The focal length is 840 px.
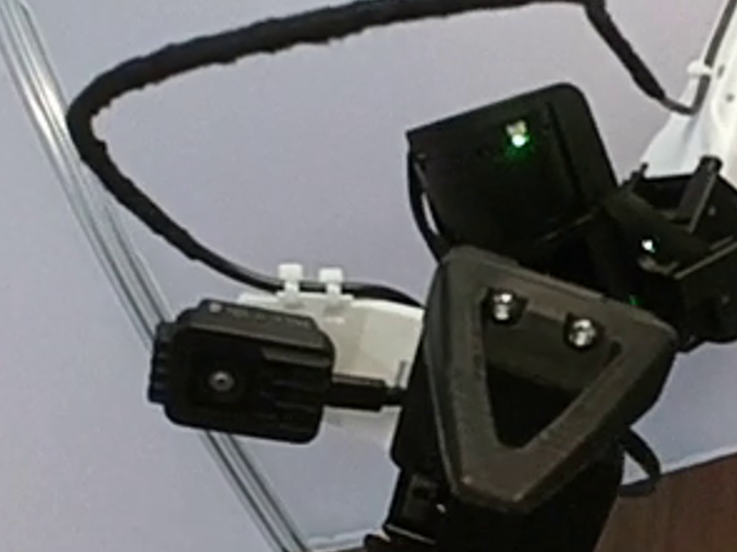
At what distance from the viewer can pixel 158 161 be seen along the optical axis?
0.905m

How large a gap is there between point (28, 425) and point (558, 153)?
66.9 centimetres

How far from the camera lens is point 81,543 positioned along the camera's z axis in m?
0.787

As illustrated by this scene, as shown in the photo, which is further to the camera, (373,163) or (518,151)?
(373,163)

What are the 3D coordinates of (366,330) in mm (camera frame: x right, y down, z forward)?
(-1, 16, 254)

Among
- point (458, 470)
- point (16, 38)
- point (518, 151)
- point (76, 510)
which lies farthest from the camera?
point (16, 38)

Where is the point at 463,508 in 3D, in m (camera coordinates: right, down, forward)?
(0.028, 0.073, 0.256)

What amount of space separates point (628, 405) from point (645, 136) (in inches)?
21.99

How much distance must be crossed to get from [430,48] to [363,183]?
5.89 inches

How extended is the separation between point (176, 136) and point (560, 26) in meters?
0.424

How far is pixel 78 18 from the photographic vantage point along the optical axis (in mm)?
884

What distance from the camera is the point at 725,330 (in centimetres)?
31.0

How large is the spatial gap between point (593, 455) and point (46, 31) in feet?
2.969

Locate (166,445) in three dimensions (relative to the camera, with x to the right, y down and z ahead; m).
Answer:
(-0.234, 0.190, 0.934)

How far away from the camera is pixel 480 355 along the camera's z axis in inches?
7.80

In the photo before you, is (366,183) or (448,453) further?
(366,183)

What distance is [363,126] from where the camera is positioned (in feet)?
2.609

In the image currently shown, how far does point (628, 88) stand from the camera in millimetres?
686

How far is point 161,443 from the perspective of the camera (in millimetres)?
931

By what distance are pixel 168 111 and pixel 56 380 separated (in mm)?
303

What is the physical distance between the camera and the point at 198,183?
2.932 ft

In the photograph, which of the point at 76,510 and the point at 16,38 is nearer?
the point at 76,510

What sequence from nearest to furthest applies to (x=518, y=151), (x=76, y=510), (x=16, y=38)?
1. (x=518, y=151)
2. (x=76, y=510)
3. (x=16, y=38)
